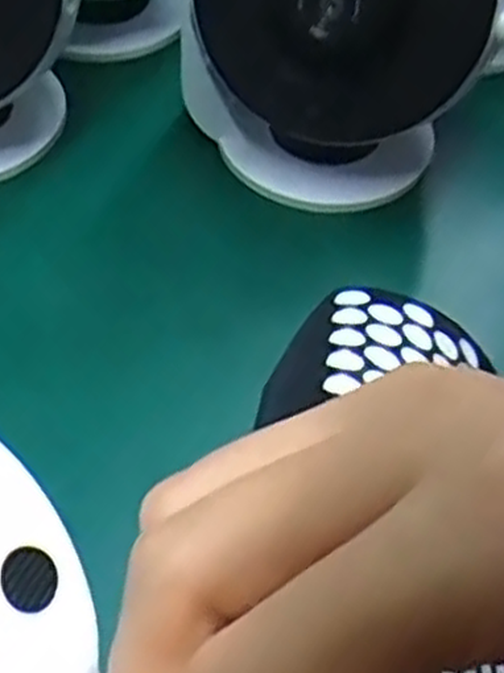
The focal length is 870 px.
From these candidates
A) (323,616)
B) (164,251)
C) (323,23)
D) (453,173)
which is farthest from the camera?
(453,173)

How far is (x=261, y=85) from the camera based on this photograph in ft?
0.97

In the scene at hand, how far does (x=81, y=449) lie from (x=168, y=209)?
0.11m

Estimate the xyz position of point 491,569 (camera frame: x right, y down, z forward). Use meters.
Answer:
(0.024, 0.024, 0.091)

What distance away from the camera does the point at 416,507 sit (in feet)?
0.33

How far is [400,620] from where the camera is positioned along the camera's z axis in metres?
0.09

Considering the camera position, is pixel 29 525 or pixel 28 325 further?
pixel 28 325

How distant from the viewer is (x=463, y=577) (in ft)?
0.30

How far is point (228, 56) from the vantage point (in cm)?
29.0

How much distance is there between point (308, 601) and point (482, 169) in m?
0.41

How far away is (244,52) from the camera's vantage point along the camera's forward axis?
286mm

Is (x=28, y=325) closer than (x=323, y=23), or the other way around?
(x=323, y=23)

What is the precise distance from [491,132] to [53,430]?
0.26m

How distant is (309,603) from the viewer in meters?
0.10

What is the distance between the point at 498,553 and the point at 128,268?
28.4 cm

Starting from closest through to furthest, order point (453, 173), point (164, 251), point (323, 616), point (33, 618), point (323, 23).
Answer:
point (323, 616) < point (33, 618) < point (323, 23) < point (164, 251) < point (453, 173)

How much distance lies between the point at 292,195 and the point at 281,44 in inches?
2.54

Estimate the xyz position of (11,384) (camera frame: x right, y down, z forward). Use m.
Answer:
(-0.103, 0.021, 0.372)

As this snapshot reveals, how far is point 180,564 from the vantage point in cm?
10.8

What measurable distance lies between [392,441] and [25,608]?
0.06 metres

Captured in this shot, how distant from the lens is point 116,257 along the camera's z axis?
1.179 ft

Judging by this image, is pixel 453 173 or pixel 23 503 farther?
pixel 453 173

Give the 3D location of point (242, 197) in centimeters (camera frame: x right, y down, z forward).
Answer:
(-0.4, -5.4, 33.6)
